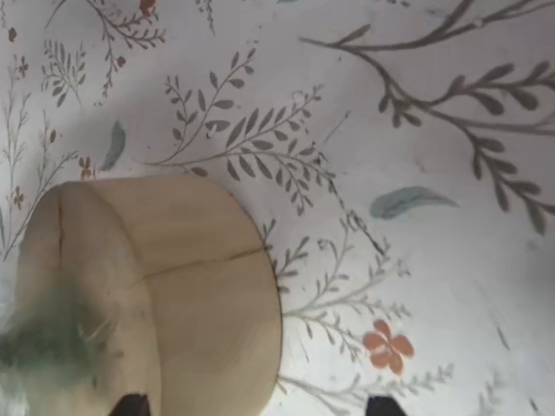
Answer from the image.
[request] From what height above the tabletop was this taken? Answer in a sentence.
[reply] The camera is at 5.1 in.
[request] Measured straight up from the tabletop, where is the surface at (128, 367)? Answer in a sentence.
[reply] It's 2.0 in up.
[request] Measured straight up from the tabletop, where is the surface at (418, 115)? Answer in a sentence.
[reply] Its height is 0.0 in.
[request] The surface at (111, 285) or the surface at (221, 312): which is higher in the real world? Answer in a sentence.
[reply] It's the surface at (111, 285).
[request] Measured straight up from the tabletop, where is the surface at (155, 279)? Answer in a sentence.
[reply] Its height is 1.8 in.
